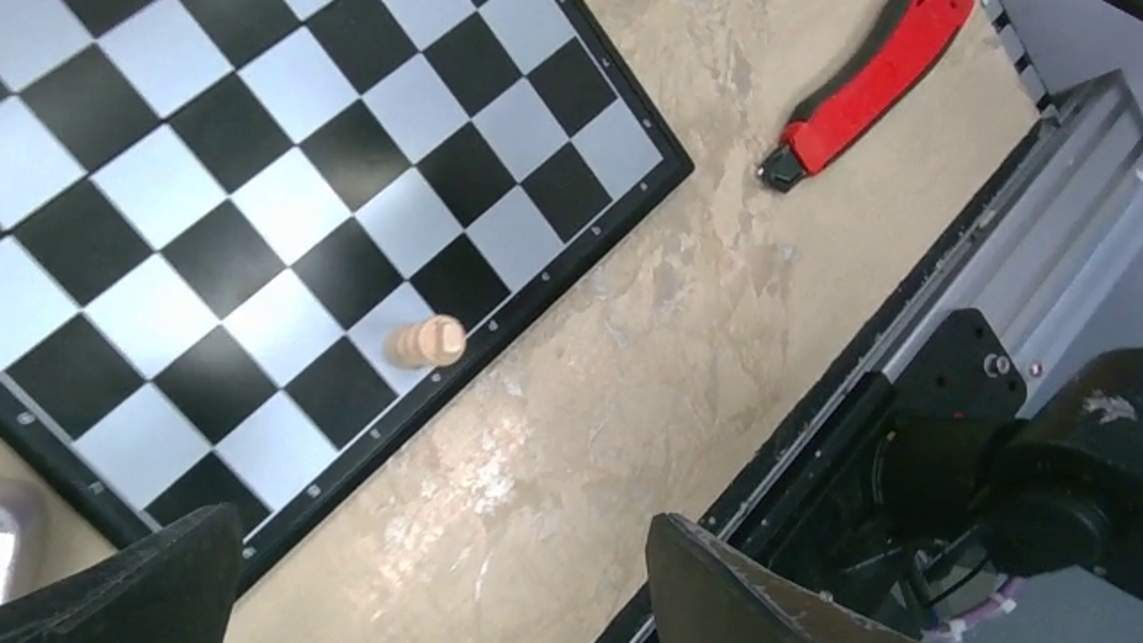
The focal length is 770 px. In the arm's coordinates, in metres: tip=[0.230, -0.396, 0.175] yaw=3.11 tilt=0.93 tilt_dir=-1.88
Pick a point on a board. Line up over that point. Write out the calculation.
Board: pixel (147, 177)
Going straight down, the gripper lands at: (319, 480)
Gap right in the image ≈ -0.062 m
Gap up in the image ≈ 0.104 m
Image right, in the arm's axes = (cos(yaw), sin(yaw)) = (cos(3.11), sin(3.11)) = (-1.000, 0.032)
Image up, in the arm's axes = (-sin(yaw), cos(yaw)) = (-0.032, -1.000)
Move = gap right · image right + gap up · image up = -0.062 · (-1.000, 0.032) + 0.104 · (-0.032, -1.000) = (0.059, -0.106) m
Goal = tip + move = (0.230, -0.396) + (0.059, -0.106) = (0.289, -0.502) m
Length of the move = √(0.059² + (-0.106)²) = 0.121 m
Lined up before the move (within 0.02 m)? 0.121 ≥ 0.02, so no
